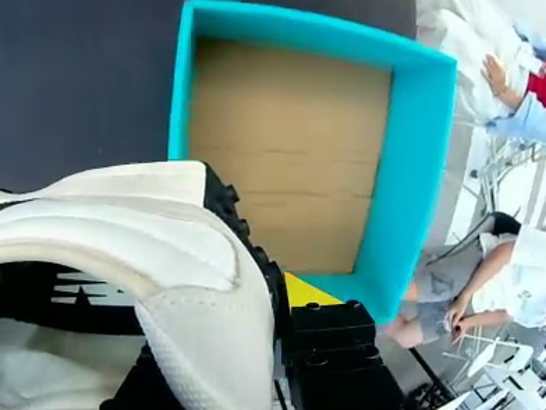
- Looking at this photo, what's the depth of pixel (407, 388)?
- about 95.9 in
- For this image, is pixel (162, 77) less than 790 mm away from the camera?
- yes
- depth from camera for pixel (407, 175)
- about 14.4 in
